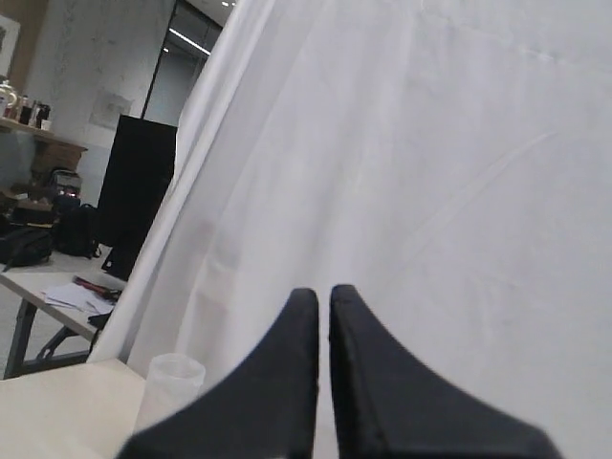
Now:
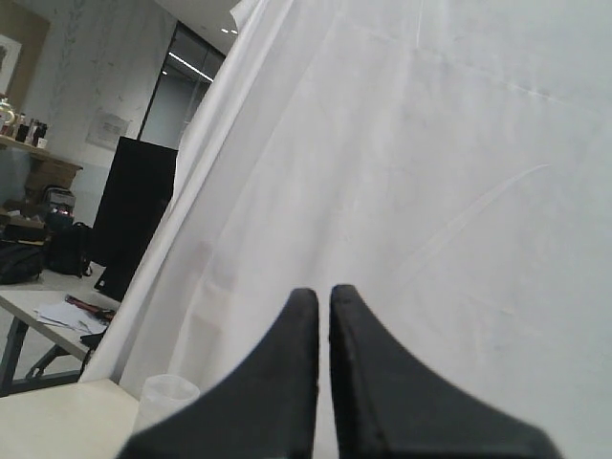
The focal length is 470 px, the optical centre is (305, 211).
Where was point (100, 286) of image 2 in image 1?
[108, 267]
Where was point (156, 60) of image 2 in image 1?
[156, 37]
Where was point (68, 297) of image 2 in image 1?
[75, 279]
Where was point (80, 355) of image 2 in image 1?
[88, 335]
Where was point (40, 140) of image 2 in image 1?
[44, 121]
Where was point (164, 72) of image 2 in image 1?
[166, 49]
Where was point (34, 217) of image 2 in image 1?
[42, 200]
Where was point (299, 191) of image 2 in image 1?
[302, 166]
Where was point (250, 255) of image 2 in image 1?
[253, 233]
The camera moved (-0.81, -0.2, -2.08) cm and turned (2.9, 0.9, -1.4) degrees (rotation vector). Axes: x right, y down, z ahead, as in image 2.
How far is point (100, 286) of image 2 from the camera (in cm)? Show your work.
Match in image 1: (108, 267)
Lens distortion: small
Corrected for the turn = (108, 267) rotated by (-2.9, -0.9, 1.4) degrees = (96, 287)
Parallax in x = 96 − 100 = -4 px, too small to triangulate
Depth ≈ 157.6 cm
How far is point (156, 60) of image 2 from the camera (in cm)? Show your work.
Match in image 1: (156, 37)
Lens distortion: small
Corrected for the turn = (156, 37) rotated by (-2.9, -0.9, 1.4) degrees = (154, 59)
Parallax in x = 154 − 156 = -2 px, too small to triangulate
Depth ≈ 589.3 cm
